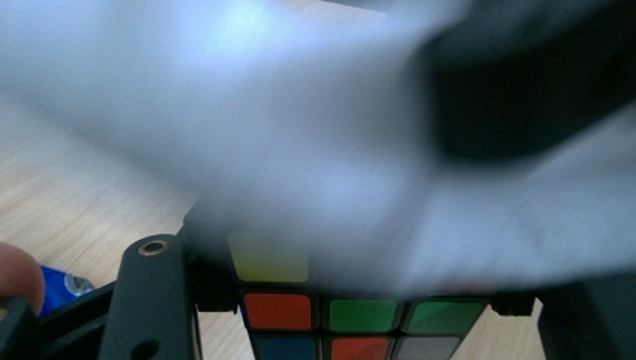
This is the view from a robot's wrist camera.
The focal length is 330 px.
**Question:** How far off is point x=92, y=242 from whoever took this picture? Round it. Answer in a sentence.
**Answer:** The camera is separated from point x=92, y=242 by 22 cm.

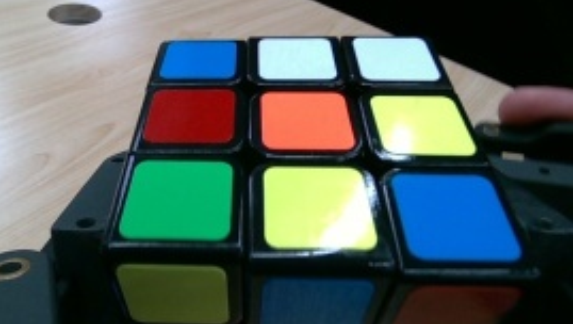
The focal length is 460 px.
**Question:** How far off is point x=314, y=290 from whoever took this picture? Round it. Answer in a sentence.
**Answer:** The camera is separated from point x=314, y=290 by 7 cm.

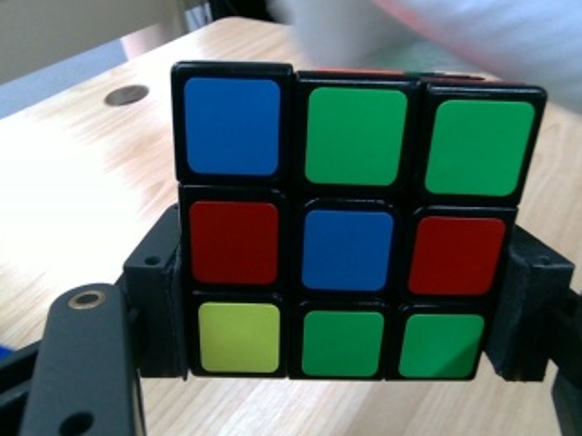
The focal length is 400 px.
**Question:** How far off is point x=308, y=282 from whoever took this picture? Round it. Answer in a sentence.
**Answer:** The camera is separated from point x=308, y=282 by 8 cm.

